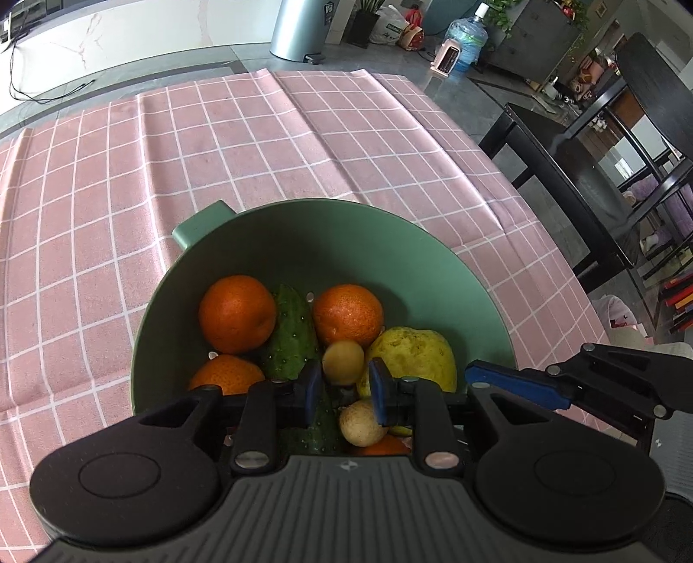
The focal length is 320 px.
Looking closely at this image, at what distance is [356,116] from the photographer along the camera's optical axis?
37.0 cm

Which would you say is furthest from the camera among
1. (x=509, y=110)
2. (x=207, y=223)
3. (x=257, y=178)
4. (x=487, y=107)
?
(x=487, y=107)

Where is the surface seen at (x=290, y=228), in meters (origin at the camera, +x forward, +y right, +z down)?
(0.179, -0.032, -0.034)

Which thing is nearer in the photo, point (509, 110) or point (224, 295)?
point (224, 295)

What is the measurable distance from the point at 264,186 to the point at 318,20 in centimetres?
127.6

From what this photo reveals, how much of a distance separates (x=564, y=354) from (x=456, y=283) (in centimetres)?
21.7

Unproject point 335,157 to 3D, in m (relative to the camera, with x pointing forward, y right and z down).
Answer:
(0.316, -0.012, -0.136)

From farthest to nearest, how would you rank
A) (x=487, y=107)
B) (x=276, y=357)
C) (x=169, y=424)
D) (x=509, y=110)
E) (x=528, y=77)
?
(x=528, y=77)
(x=487, y=107)
(x=509, y=110)
(x=276, y=357)
(x=169, y=424)

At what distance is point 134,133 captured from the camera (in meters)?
0.256

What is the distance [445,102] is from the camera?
4.713 ft

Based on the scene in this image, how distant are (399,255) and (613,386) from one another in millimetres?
147

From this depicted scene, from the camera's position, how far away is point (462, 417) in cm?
9.0

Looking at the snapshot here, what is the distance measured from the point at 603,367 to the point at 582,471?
10.7 cm

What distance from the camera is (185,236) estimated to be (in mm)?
140

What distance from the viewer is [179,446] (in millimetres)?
59

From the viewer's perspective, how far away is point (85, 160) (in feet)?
0.737

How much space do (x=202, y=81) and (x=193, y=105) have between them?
6.4 centimetres

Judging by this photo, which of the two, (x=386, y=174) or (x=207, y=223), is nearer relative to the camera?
(x=207, y=223)

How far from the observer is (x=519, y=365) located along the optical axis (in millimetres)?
270

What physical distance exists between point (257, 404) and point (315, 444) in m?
0.079

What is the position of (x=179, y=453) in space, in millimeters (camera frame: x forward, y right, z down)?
(57, -36, 35)

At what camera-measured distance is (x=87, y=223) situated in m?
0.202
